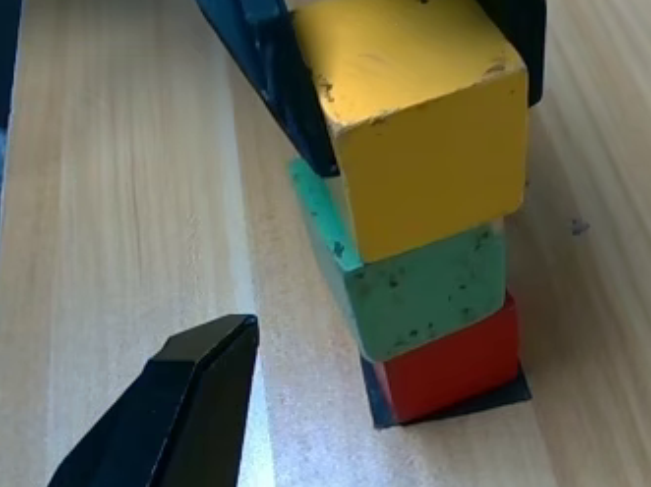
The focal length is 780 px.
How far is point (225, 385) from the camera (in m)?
0.111
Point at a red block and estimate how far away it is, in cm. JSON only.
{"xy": [451, 362], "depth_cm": 22.0}
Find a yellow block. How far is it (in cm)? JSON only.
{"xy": [410, 91], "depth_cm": 15.3}
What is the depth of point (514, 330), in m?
0.220
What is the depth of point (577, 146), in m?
0.297
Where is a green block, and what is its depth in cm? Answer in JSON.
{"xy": [417, 273], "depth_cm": 18.6}
